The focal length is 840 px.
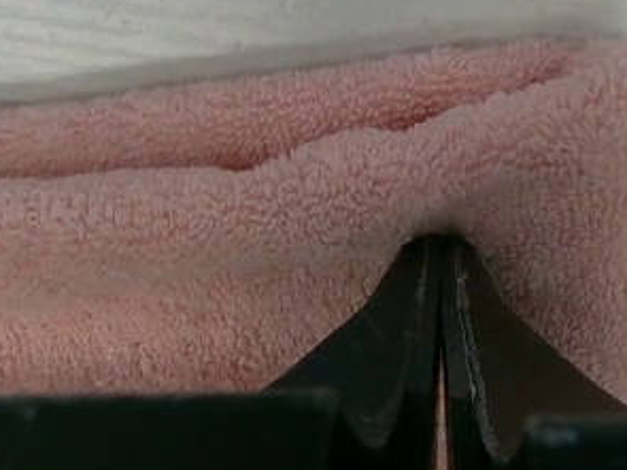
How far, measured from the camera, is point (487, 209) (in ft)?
0.426

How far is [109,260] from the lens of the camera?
0.480 feet

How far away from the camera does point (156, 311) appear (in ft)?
0.505

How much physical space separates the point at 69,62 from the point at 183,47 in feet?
0.066

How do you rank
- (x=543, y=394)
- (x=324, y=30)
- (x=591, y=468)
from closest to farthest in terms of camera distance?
(x=591, y=468) < (x=543, y=394) < (x=324, y=30)

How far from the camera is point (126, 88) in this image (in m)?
0.147

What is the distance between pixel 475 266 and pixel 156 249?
5.3 centimetres

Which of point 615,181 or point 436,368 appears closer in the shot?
point 436,368

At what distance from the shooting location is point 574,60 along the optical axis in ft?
0.412

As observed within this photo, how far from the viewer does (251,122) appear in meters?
0.137

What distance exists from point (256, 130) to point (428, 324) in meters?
0.049

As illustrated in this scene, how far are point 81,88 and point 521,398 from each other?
9.9 cm

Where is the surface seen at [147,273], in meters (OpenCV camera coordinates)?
(-0.027, 0.006, 0.148)

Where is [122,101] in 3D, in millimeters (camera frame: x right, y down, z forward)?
(-31, -23, 145)

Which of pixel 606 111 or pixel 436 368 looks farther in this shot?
pixel 606 111

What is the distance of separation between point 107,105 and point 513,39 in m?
0.068

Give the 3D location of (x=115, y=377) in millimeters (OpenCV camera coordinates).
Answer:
(-35, 26, 163)

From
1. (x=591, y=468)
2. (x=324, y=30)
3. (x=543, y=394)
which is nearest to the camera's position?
(x=591, y=468)

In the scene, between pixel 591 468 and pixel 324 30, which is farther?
pixel 324 30

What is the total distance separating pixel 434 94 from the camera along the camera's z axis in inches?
5.13

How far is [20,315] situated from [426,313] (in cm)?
8.3

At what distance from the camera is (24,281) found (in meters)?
0.152

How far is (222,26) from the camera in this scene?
138 millimetres
